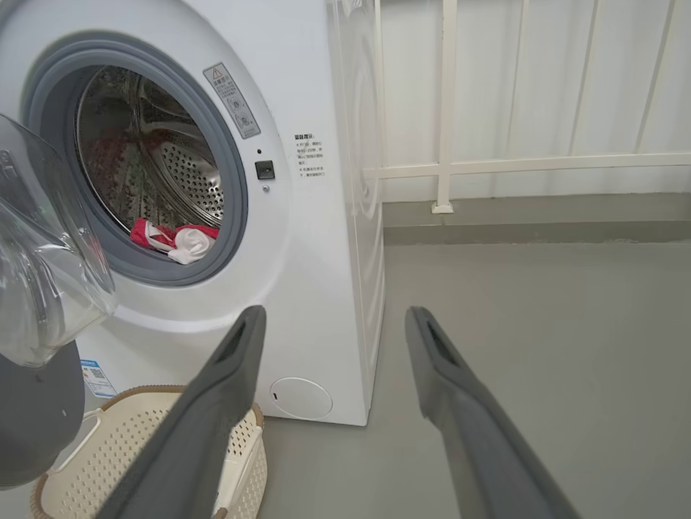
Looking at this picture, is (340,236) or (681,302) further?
(681,302)

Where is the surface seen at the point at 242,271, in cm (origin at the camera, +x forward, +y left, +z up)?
(49.6, 14.6, -1.7)

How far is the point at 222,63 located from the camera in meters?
0.36

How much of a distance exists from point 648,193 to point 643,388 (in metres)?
0.88

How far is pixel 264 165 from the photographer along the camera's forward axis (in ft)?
1.36

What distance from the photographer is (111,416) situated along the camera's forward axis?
539 millimetres

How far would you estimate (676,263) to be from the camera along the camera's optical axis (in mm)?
932

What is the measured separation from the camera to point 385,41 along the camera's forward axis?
3.426ft

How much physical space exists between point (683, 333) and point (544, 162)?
0.60m

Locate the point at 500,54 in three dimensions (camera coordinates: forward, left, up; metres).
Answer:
(1.051, -0.450, 0.596)

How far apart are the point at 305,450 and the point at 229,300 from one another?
287 millimetres

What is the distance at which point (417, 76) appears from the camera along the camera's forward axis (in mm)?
1092

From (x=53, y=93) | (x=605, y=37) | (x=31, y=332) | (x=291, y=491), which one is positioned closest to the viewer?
(x=31, y=332)

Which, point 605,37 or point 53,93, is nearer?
point 53,93

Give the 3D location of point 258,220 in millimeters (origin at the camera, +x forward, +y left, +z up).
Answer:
(453, 112, 50)

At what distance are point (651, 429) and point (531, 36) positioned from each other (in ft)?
3.29

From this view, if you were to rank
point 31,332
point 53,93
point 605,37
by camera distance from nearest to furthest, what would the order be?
point 31,332, point 53,93, point 605,37

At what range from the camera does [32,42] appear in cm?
37.5

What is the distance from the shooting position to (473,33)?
3.388ft

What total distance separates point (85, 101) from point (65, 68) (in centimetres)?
12.7

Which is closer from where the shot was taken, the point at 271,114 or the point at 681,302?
the point at 271,114

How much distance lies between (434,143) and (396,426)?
2.936 feet

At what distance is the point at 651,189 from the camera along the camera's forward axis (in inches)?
48.19
